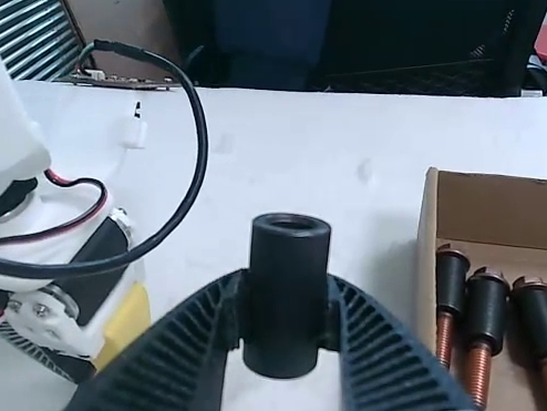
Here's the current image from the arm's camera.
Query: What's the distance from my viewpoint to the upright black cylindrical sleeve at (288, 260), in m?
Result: ~0.119 m.
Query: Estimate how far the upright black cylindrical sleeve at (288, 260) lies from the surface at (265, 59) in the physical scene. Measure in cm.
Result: ~39.2 cm.
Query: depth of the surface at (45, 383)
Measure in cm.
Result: ~23.7 cm.
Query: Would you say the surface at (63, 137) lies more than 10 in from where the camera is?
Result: Yes.
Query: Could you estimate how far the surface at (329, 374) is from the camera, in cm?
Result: ~22.8 cm.
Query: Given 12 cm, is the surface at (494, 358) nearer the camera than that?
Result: No.
